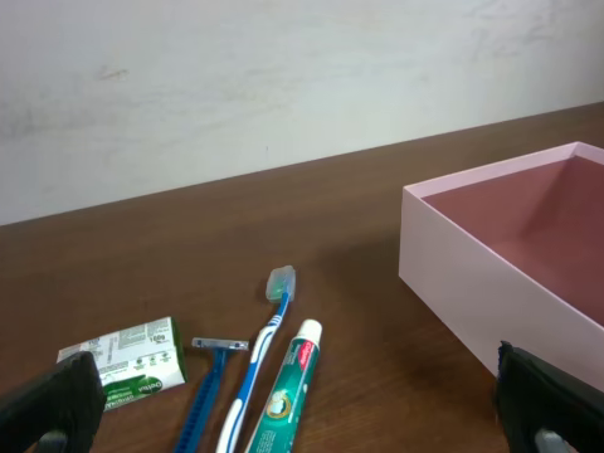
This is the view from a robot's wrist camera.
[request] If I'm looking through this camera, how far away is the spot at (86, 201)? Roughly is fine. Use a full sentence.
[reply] The spot at (86, 201) is at a depth of 23 inches.
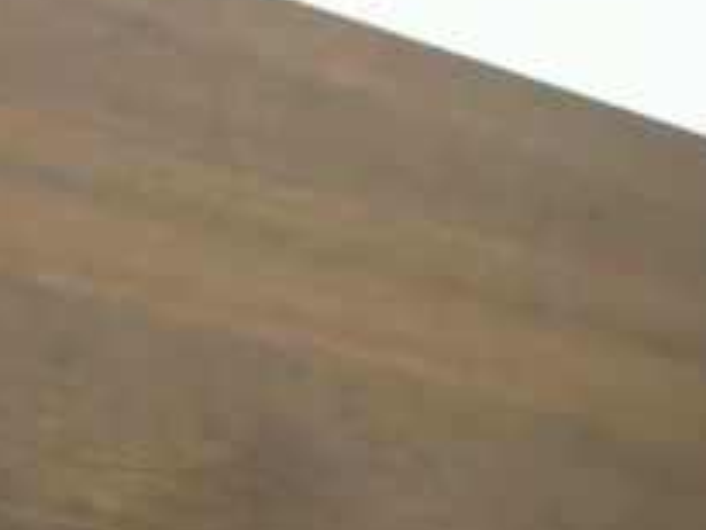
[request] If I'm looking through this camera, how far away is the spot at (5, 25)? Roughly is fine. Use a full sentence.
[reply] The spot at (5, 25) is at a depth of 15 inches.
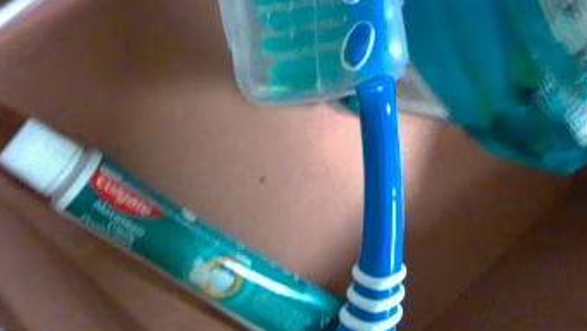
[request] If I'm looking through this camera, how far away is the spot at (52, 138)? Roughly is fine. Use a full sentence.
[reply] The spot at (52, 138) is at a depth of 7 inches.
